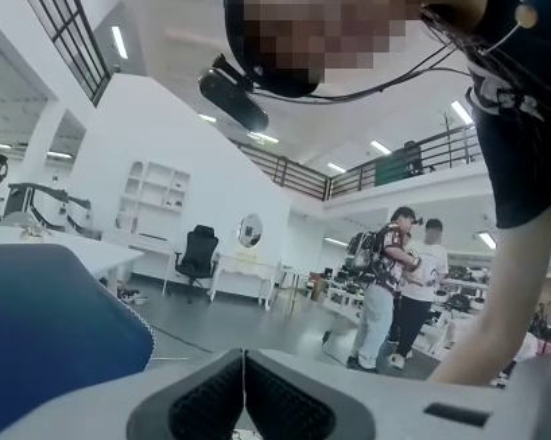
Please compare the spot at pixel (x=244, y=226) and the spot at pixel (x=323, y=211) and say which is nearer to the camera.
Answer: It looks like the spot at pixel (x=244, y=226) is nearer.
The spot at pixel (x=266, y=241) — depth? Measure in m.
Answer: Its depth is about 3.58 m.
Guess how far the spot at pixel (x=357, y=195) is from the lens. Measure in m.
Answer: Approximately 4.65 m.
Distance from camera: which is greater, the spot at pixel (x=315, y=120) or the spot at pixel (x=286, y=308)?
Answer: The spot at pixel (x=315, y=120), by depth.
